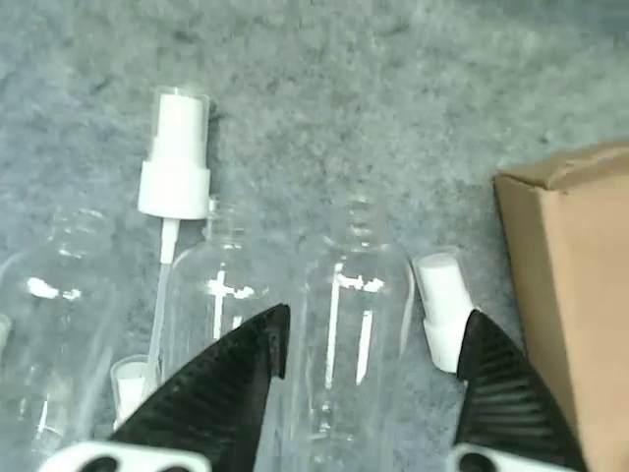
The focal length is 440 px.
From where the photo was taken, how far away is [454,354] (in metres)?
0.159

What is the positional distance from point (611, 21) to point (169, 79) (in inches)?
6.00

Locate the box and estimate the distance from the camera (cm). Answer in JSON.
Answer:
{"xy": [569, 296], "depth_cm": 12.9}

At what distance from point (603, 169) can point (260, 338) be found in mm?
104

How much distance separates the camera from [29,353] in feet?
0.598

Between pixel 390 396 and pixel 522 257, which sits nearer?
pixel 522 257

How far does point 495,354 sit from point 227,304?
0.107 m

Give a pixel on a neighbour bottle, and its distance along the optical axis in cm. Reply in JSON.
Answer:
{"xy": [221, 296], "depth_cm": 17.5}

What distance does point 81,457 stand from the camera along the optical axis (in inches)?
2.73

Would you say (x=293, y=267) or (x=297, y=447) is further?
(x=297, y=447)

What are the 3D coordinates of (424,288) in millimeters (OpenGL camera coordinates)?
(36, -19, -163)

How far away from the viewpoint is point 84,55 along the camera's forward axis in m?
0.154

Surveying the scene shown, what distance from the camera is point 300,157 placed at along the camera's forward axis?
0.529ft

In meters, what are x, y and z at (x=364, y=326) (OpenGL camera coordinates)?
(0.015, -0.036, -0.177)

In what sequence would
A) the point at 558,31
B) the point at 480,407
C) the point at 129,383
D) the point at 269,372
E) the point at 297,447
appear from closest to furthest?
1. the point at 480,407
2. the point at 269,372
3. the point at 558,31
4. the point at 129,383
5. the point at 297,447

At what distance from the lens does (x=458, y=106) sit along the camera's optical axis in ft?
0.513

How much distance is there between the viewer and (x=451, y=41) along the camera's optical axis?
151mm

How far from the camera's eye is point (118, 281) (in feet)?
0.571

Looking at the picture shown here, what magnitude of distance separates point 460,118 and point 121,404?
0.546 feet
